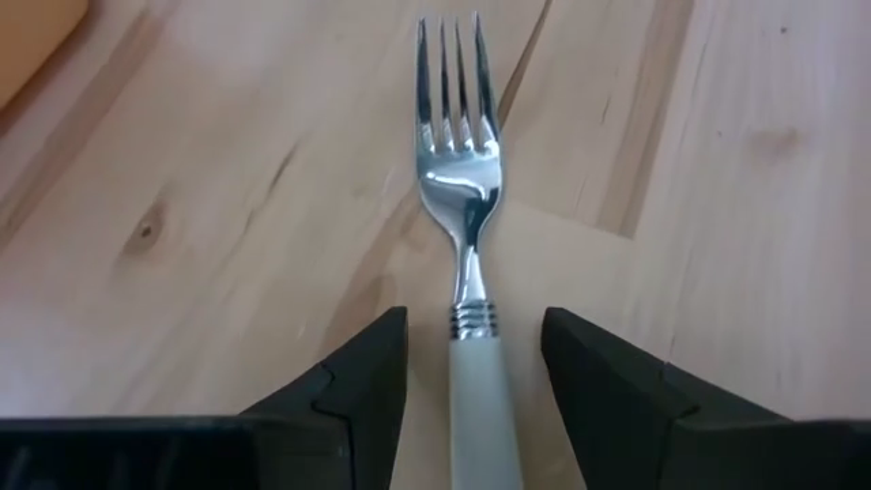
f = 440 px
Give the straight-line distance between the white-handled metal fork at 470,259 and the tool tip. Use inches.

0.8 in.

